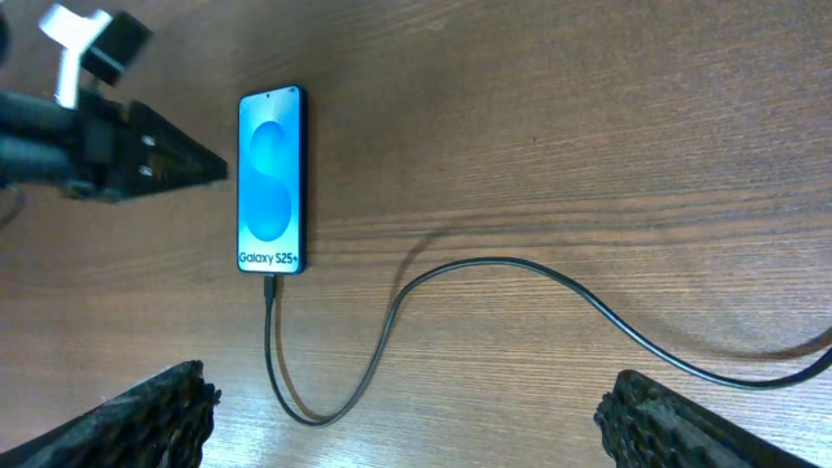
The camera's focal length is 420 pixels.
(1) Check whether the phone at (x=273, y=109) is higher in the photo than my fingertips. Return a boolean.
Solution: true
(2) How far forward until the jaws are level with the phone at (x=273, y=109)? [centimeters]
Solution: 30.1
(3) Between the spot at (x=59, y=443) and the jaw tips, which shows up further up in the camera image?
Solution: the jaw tips
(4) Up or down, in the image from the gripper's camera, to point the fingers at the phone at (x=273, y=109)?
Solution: up
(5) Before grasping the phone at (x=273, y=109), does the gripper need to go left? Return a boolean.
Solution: true
